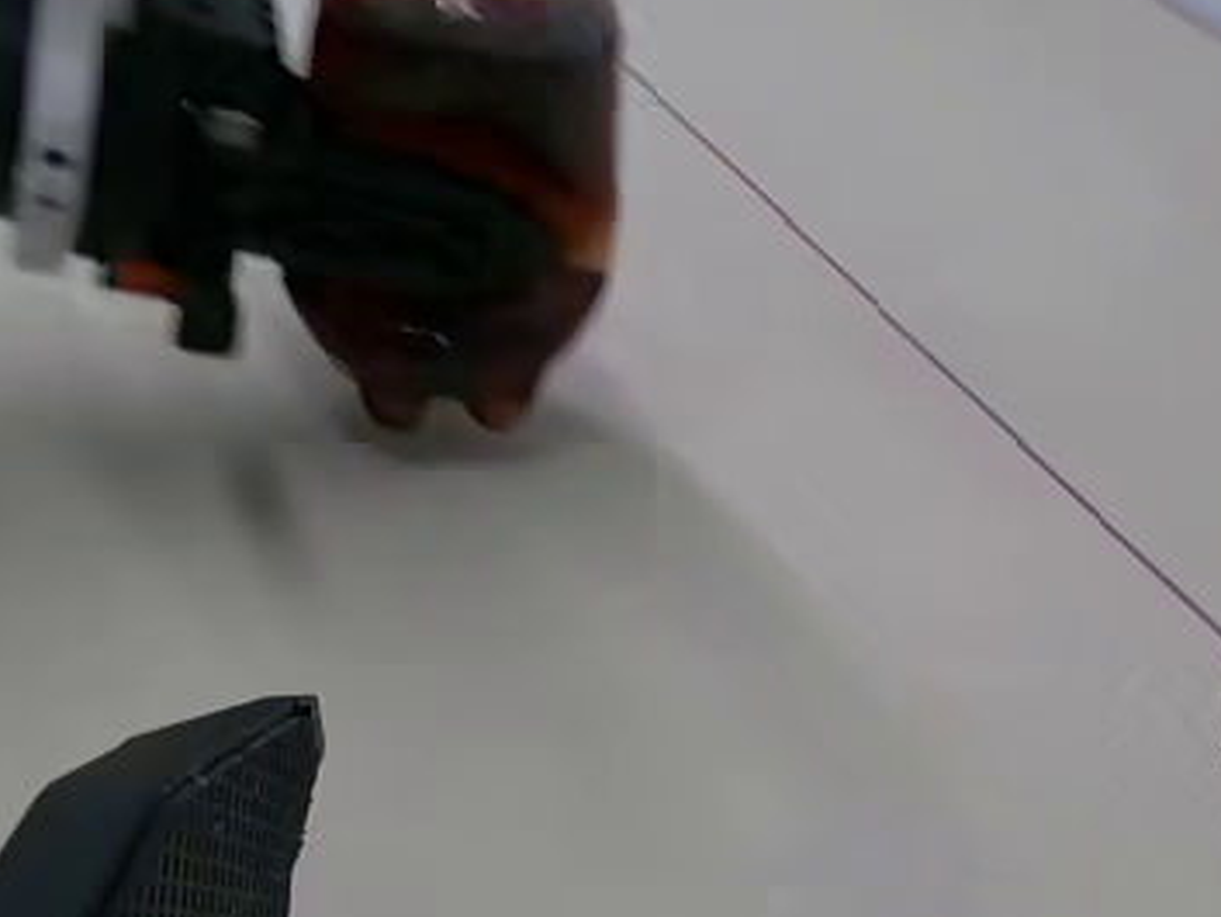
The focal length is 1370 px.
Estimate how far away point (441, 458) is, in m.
0.34
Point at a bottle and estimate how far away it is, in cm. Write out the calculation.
Position in the image: (468, 19)
Edge pixels: (313, 89), (612, 116)
Apparent span = √((612 − 313)² + (116 − 89)²) = 300 px
Physical span ≈ 6.7 cm
Depth = focal length × physical span / apparent span = 1370 × 6.7 / 300 = 30.6 cm
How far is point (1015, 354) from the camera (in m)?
0.44
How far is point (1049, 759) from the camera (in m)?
0.30
